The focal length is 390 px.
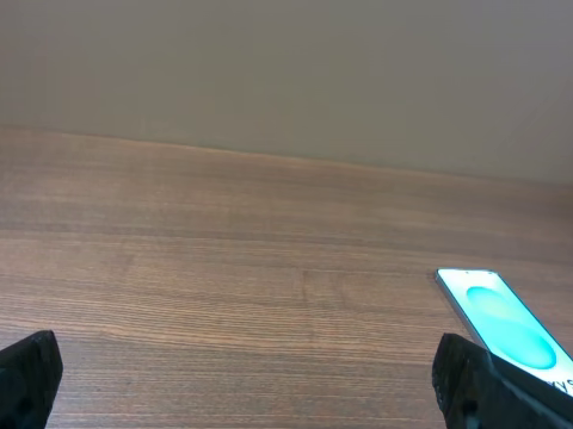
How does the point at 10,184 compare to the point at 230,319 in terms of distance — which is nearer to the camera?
the point at 230,319

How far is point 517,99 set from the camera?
609 millimetres

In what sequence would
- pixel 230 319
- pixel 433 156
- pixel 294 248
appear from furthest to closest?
pixel 433 156 > pixel 294 248 > pixel 230 319

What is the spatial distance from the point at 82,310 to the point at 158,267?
7.5 cm

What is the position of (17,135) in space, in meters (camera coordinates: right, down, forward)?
(-0.388, -0.115, 0.524)

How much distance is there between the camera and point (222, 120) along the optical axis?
577 mm

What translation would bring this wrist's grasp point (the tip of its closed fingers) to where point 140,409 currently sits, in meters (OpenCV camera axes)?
(-0.083, 0.088, 0.139)

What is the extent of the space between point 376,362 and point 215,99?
419mm

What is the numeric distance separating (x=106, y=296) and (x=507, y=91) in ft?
2.01

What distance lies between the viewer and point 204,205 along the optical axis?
45.1 cm

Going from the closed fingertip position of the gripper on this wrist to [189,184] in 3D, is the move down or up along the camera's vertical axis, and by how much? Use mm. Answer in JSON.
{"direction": "up", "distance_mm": 73}

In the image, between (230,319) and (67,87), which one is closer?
(230,319)

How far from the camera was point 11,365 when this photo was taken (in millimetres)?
70

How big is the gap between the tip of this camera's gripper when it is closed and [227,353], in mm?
203

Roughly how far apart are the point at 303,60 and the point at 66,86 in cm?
33.9

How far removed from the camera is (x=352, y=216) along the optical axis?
487mm

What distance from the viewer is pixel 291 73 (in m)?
0.55

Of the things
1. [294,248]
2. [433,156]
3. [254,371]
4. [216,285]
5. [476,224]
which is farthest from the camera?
[433,156]

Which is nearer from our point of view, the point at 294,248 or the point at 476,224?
the point at 294,248

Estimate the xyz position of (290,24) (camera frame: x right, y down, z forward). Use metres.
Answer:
(0.005, -0.254, 0.517)

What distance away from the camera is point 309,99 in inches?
22.62

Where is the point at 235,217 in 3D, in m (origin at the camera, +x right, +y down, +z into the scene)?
(-0.059, 0.003, 0.439)

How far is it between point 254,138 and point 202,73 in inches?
4.85

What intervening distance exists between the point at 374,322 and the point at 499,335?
0.348 ft

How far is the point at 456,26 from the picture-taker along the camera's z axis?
543 mm

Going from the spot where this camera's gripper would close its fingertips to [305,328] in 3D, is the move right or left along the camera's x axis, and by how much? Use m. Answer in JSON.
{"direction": "right", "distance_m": 0.024}

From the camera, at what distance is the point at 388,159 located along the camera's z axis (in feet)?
2.10
